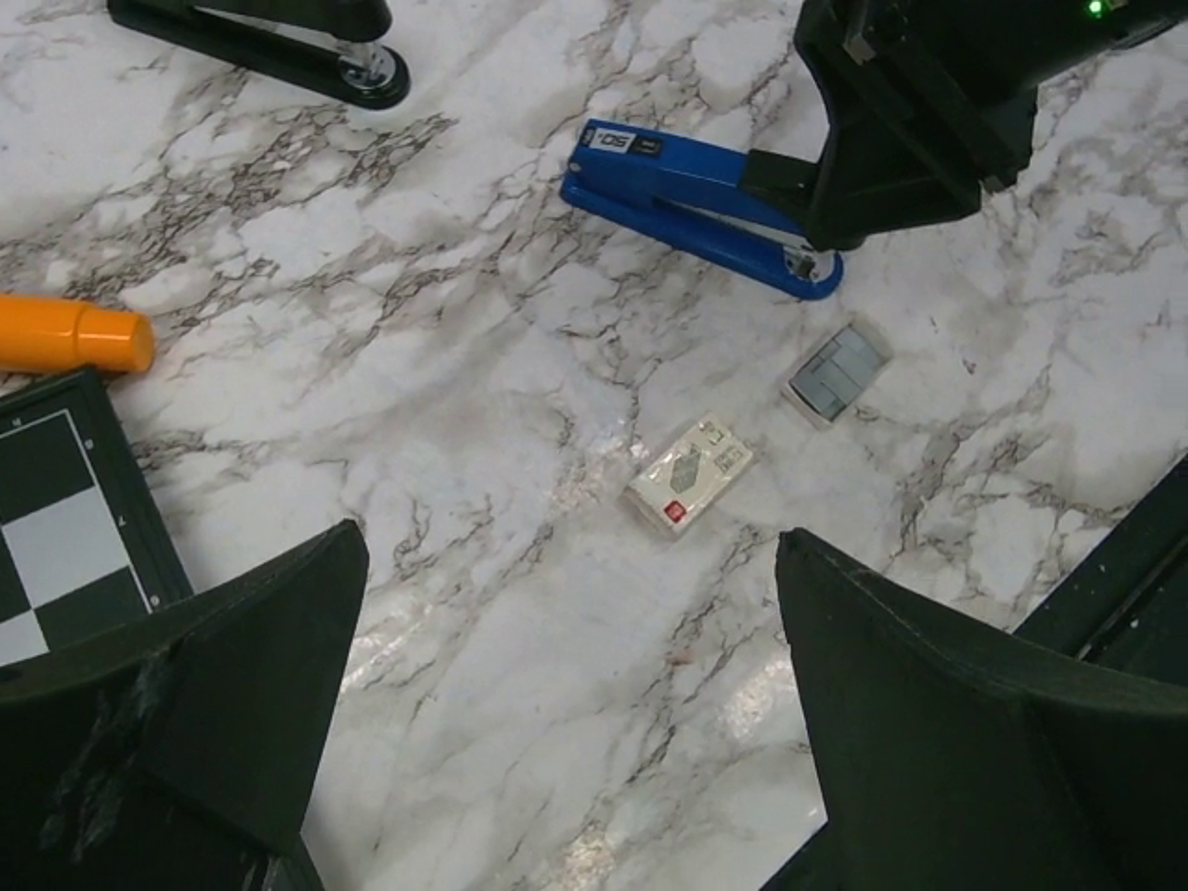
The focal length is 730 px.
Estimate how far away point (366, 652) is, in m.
0.30
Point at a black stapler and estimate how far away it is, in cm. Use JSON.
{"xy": [364, 75], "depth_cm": 37.2}
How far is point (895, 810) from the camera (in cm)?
9.0
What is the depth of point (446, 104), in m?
0.39
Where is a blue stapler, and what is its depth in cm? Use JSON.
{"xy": [665, 186], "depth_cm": 34.8}
